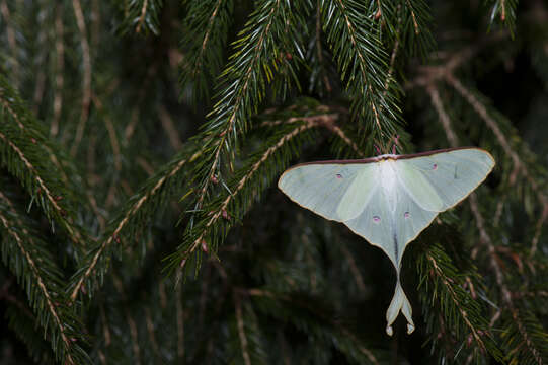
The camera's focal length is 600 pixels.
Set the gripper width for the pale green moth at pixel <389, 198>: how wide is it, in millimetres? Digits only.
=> 97
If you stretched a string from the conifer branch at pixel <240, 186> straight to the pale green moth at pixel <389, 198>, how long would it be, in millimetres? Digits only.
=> 72
